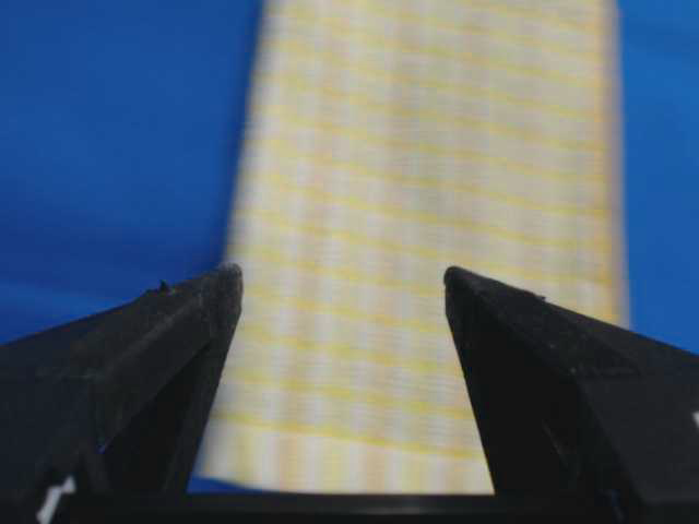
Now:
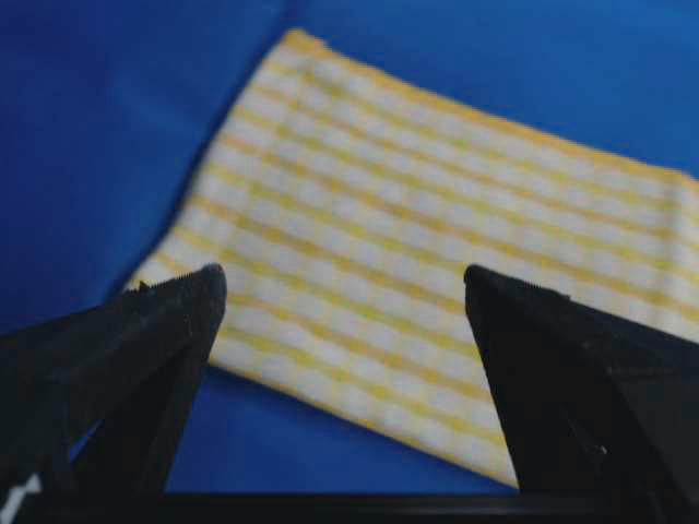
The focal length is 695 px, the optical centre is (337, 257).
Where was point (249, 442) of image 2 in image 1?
out of view
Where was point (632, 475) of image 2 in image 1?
on the gripper
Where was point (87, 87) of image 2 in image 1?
out of view
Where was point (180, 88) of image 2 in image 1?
out of view
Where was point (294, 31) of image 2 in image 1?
out of view
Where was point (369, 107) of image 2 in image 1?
out of view
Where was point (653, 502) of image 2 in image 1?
on the gripper
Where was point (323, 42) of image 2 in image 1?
out of view
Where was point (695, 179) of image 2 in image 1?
out of view
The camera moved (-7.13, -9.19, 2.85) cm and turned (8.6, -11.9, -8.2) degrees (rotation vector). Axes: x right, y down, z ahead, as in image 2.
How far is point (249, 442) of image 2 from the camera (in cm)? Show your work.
Match in image 1: out of view, so can't triangulate
Depth: about 23.2 cm
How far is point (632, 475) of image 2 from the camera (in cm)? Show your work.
Match in image 1: it moves with the camera, so can't triangulate
Depth: about 8.7 cm
